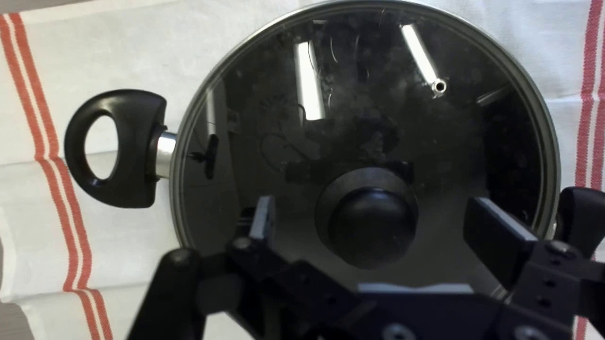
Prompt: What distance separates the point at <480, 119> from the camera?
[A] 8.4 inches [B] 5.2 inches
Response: A

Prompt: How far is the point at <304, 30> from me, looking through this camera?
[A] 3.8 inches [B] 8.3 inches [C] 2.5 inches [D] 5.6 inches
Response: B

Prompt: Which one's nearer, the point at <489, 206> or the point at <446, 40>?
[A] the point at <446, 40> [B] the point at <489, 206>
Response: B

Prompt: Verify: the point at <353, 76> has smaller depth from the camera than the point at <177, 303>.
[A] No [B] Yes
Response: A

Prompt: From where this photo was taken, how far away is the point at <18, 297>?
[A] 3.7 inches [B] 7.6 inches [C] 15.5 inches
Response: C

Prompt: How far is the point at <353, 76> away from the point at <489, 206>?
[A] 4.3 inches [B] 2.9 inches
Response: A

